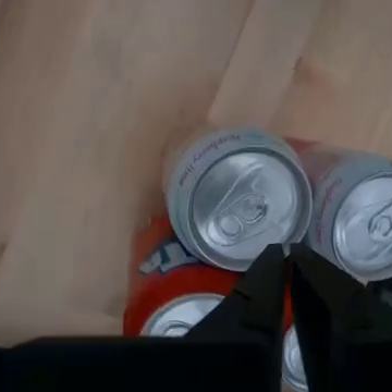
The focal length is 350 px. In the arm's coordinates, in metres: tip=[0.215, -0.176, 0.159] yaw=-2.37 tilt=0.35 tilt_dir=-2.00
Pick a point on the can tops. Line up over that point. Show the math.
Can tops: at (273, 235)
Spot straight below the gripper: (242, 225)
Error right in the picture ~ 0.015 m
Error up in the picture ~ -0.006 m
Picture right, in the arm's axes = (cos(yaw), sin(yaw)) = (cos(-2.37), sin(-2.37)) = (-0.717, -0.697)
Picture up, in the arm's axes = (-sin(yaw), cos(yaw)) = (0.697, -0.717)
Move = error right * picture right + error up * picture up = 0.015 * (-0.717, -0.697) + (-0.006) * (0.697, -0.717) = (-0.015, -0.006) m
New position = tip + move = (0.215, -0.176) + (-0.015, -0.006) = (0.200, -0.182) m
Distance to move = sqrt((-0.015)**2 + (-0.006)**2) = 0.016 m
Lined up already (within 0.02 m)? 0.016 < 0.02, so yes
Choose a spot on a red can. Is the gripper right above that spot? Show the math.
Red can: at (171, 310)
Spot straight below the gripper: (242, 225)
Error right in the picture ~ -0.030 m
Error up in the picture ~ -0.036 m
Picture right, in the arm's axes = (cos(yaw), sin(yaw)) = (cos(-2.37), sin(-2.37)) = (-0.717, -0.697)
Picture up, in the arm's axes = (-sin(yaw), cos(yaw)) = (0.697, -0.717)
Move = error right * picture right + error up * picture up = -0.030 * (-0.717, -0.697) + (-0.036) * (0.697, -0.717) = (-0.004, 0.047) m
New position = tip + move = (0.215, -0.176) + (-0.004, 0.047) = (0.211, -0.129) m
Distance to move = sqrt((-0.004)**2 + 0.047**2) = 0.047 m
Lined up (within 0.02 m)? 0.047 >= 0.02, so no
